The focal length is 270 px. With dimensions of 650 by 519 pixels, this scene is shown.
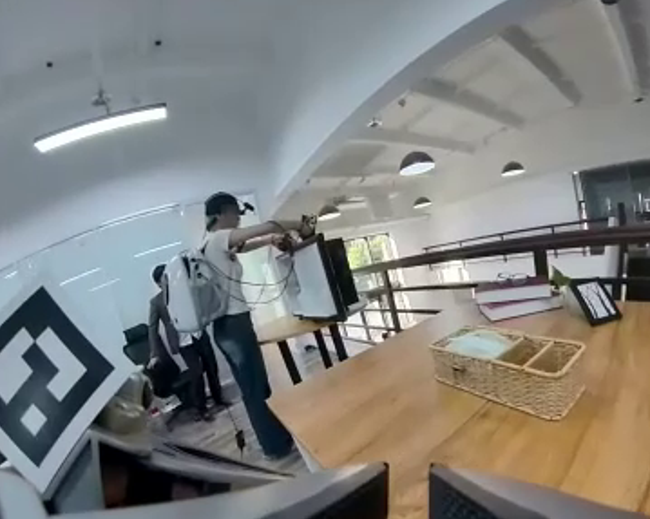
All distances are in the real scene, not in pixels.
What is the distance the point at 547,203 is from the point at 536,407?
6087 millimetres

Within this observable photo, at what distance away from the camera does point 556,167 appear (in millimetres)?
4276

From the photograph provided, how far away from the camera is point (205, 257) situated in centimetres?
166.4

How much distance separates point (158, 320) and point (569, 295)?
3301mm

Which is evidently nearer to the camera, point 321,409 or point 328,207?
point 321,409

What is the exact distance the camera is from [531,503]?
0.040 metres

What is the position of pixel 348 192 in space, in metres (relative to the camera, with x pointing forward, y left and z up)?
(6.307, -0.486, 1.496)

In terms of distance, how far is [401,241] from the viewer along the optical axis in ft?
22.319

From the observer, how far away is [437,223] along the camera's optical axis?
6.775 m

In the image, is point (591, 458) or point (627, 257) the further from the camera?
point (627, 257)

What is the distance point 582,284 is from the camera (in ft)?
1.902

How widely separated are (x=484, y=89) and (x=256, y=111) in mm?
3517

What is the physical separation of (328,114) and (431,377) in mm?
2438

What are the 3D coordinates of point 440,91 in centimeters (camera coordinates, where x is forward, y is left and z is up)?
(400.1, -162.9, 278.0)

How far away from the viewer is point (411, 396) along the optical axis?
50.3cm

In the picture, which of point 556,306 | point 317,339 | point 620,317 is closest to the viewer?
point 620,317

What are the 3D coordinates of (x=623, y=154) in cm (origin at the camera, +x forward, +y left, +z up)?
(308.9, -491.9, 234.6)

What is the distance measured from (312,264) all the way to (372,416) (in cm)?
107.1

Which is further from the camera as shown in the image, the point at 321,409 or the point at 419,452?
the point at 321,409

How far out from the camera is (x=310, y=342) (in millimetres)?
3791

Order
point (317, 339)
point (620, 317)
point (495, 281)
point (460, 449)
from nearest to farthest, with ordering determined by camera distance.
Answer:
point (460, 449) < point (620, 317) < point (495, 281) < point (317, 339)

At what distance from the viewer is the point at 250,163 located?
3.989m

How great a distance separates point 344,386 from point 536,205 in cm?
609.2
